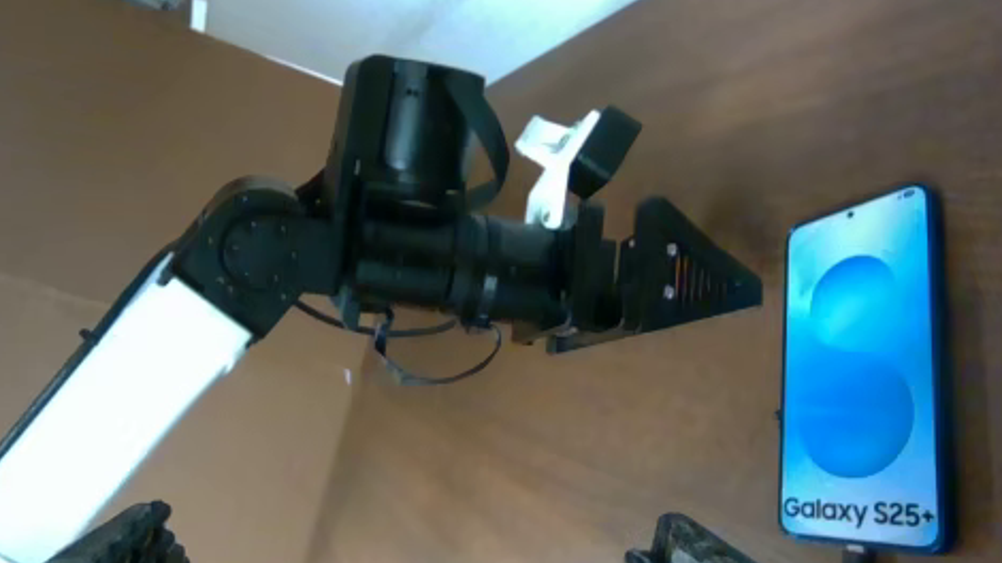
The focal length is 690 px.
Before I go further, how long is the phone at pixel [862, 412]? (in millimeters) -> about 154 mm
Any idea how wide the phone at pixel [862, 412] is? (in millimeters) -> about 72 mm
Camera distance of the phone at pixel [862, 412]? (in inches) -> about 11.8 in
